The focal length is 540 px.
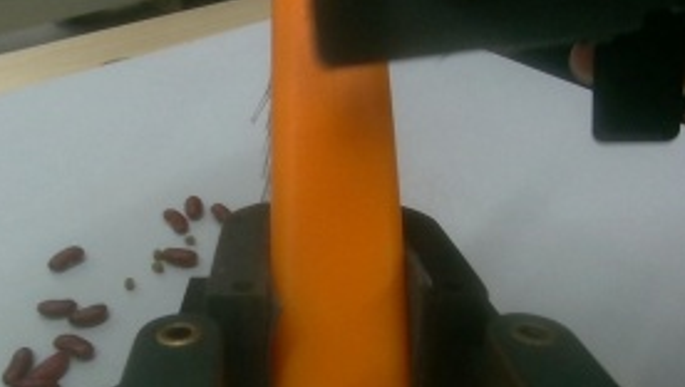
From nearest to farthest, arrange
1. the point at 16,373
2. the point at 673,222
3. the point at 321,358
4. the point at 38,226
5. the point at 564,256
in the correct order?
1. the point at 321,358
2. the point at 16,373
3. the point at 38,226
4. the point at 564,256
5. the point at 673,222

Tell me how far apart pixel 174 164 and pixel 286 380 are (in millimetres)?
240

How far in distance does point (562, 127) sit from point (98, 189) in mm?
307

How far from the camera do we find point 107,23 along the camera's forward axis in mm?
1484

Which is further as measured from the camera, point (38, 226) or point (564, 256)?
point (564, 256)

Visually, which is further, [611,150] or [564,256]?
[611,150]

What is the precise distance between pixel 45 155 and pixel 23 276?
9.3 cm

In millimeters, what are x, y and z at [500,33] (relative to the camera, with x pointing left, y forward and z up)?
(-23, 85, 24)

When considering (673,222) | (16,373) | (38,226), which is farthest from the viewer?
(673,222)

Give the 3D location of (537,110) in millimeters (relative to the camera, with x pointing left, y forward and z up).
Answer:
(-138, 410, 59)

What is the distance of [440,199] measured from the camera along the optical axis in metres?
0.306

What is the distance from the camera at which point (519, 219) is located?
30.3cm

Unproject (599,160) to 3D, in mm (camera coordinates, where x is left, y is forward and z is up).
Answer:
(-162, 367, 21)

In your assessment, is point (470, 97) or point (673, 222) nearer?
point (673, 222)

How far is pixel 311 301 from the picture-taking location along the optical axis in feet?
0.249

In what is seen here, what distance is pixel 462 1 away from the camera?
0.273ft

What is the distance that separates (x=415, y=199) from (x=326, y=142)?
231 mm

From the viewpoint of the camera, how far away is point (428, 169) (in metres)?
0.328

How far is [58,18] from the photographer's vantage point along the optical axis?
1.356m

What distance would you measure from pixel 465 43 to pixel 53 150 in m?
0.272

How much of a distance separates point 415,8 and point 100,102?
30.3cm

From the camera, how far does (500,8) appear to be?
0.275 feet

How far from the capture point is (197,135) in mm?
320
